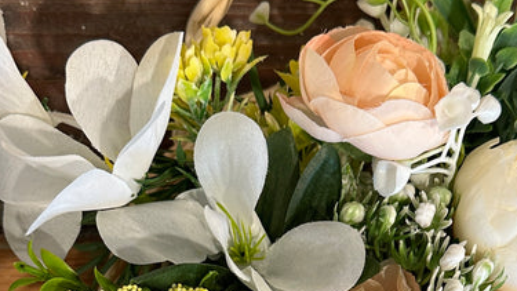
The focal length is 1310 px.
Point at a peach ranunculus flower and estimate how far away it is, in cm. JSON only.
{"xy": [370, 93], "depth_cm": 43.5}
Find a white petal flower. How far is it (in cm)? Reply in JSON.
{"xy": [240, 231], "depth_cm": 45.1}
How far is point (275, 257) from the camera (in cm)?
45.5
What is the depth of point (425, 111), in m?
0.430
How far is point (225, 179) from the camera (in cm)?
44.2
